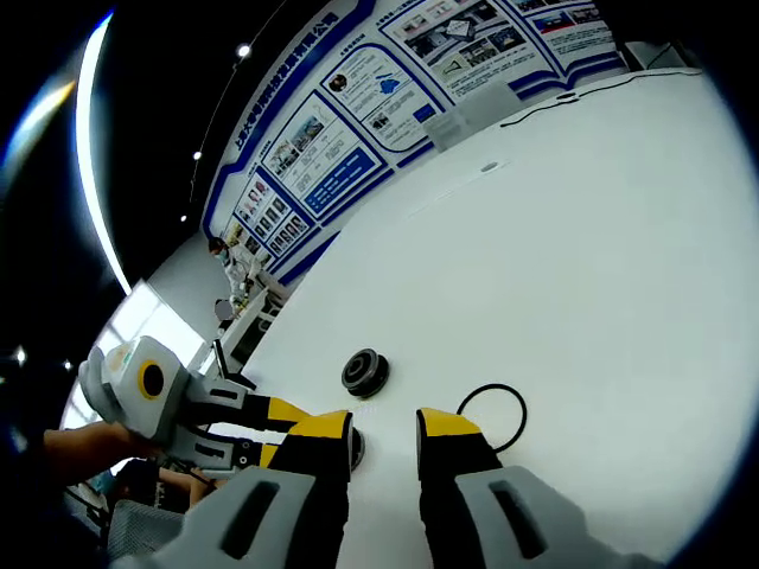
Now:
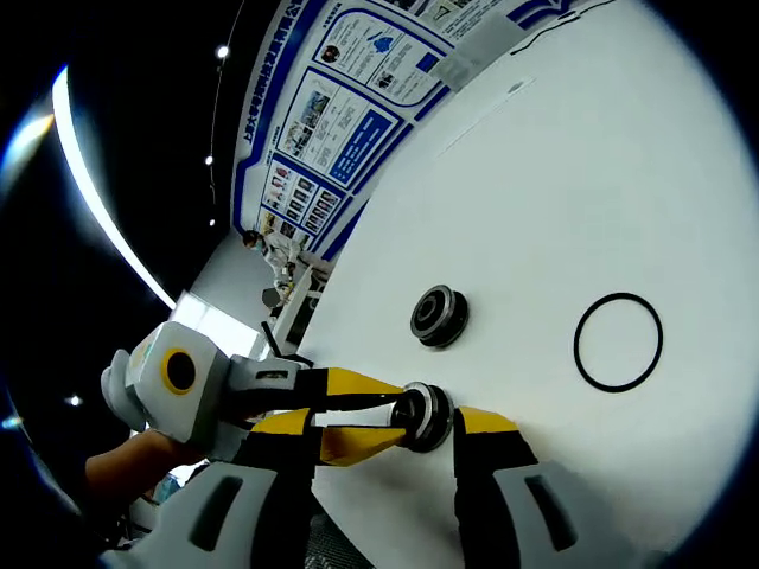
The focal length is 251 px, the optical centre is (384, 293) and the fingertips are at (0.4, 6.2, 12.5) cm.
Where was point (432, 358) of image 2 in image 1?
[355, 405]
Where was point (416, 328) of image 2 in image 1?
[345, 380]
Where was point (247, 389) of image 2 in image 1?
[201, 402]
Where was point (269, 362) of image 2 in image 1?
[221, 382]
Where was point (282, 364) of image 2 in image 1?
[232, 386]
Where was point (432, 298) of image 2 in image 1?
[360, 358]
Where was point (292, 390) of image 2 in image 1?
[239, 409]
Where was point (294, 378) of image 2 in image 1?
[242, 400]
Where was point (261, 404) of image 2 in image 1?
[211, 416]
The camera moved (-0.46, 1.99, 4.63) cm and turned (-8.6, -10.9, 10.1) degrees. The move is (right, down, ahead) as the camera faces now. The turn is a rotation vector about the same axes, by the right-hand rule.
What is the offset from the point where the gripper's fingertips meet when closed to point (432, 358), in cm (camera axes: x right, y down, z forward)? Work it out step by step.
In image 1: (355, 405)
Lens distortion: too large to triangulate
Depth by eye: about 17.4 cm
Right of the camera: about 3.4 cm
Down from the camera: about 4.7 cm
From the fingertips = (right, down, depth) - fingertips = (3.4, 4.7, 17.4) - (0.4, 6.2, 12.5) = (3.0, -1.5, 4.9) cm
Between the fingers? no
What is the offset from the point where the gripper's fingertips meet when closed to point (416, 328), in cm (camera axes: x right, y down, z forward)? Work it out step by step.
In image 1: (345, 380)
Lens distortion: too large to triangulate
Depth by eye: about 17.7 cm
Right of the camera = (x - centre x) * depth / focal length = (416 - 384) * 17.7 / 251 = 2.3 cm
Down from the camera = (y - centre y) * depth / focal length = (328 - 293) * 17.7 / 251 = 2.5 cm
From the fingertips = (right, down, depth) - fingertips = (2.3, 2.5, 17.7) - (0.4, 6.2, 12.5) = (1.9, -3.7, 5.2) cm
Between the fingers? no
